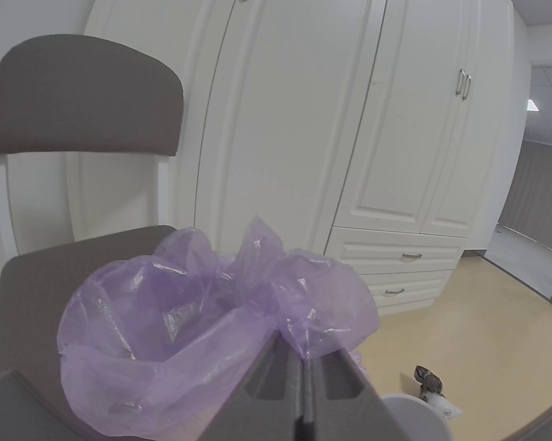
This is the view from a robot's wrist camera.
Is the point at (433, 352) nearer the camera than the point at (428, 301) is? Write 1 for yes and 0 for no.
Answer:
1
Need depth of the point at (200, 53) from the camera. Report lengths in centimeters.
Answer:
Roughly 40.5 cm.
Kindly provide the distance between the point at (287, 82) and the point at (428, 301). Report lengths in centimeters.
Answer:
Straight line: 122.3 cm.
